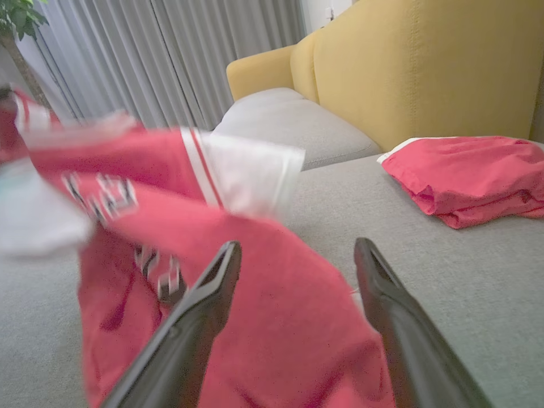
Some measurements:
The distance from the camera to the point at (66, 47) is 335.8 cm.
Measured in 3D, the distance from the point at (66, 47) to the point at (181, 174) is 419.3 cm.
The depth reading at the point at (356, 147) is 66.2 cm.
